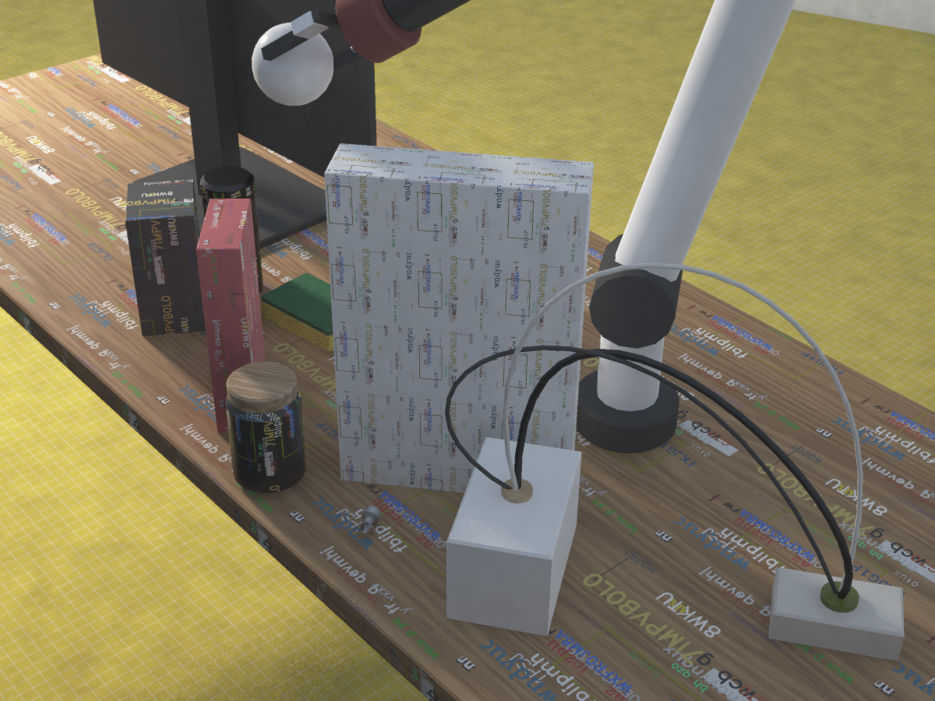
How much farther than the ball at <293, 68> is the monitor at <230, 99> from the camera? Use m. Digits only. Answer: 0.41
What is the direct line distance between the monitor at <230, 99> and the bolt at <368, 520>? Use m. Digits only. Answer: 0.59
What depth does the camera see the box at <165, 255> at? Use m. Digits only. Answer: 1.33
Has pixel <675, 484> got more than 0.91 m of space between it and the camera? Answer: yes
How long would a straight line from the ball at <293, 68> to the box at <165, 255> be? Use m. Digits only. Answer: 0.30
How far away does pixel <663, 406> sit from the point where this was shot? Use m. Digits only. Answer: 1.22
